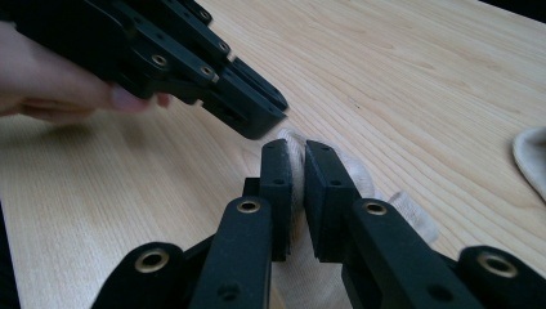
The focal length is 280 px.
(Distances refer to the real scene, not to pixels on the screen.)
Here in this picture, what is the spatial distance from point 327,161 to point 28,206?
18.0 cm

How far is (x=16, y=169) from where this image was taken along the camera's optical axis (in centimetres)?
18.0

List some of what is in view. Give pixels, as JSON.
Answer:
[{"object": "sock", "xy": [412, 215]}]

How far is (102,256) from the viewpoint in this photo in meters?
0.15

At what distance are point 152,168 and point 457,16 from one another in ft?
1.42

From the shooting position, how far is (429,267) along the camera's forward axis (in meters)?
0.05

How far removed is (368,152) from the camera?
20.5cm

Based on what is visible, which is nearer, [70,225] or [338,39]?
[70,225]

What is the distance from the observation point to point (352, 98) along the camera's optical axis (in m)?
0.25

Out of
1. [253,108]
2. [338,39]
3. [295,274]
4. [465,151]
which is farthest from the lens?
[338,39]

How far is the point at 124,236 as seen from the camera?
154 mm

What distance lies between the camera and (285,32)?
1.056 feet

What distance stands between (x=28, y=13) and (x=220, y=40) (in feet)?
0.27

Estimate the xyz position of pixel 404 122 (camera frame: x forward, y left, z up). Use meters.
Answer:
(0.229, -0.109, 0.026)

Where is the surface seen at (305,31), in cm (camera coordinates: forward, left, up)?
(32.6, -3.9, 14.3)

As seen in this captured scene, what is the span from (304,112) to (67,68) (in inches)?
6.30

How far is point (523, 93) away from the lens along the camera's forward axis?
26.5 cm

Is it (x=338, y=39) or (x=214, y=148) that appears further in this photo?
(x=338, y=39)
